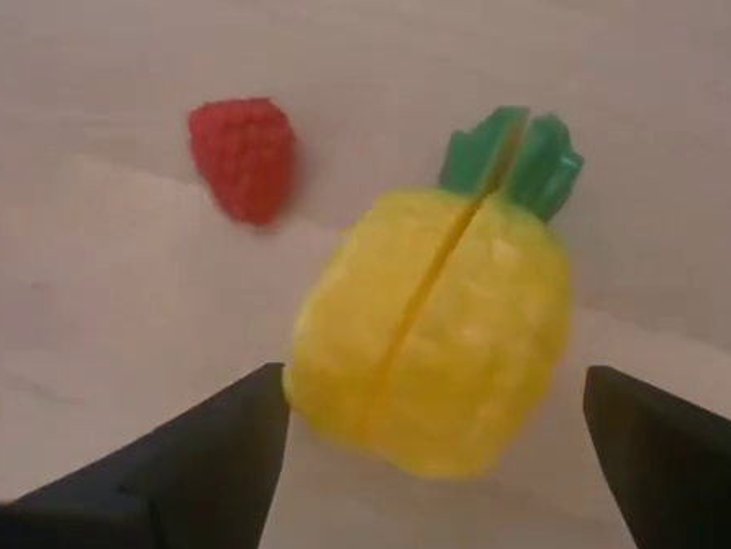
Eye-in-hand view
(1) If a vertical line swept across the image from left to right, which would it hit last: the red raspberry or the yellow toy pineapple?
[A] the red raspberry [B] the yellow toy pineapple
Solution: B
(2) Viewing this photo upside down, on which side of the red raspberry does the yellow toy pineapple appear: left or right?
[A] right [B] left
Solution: B
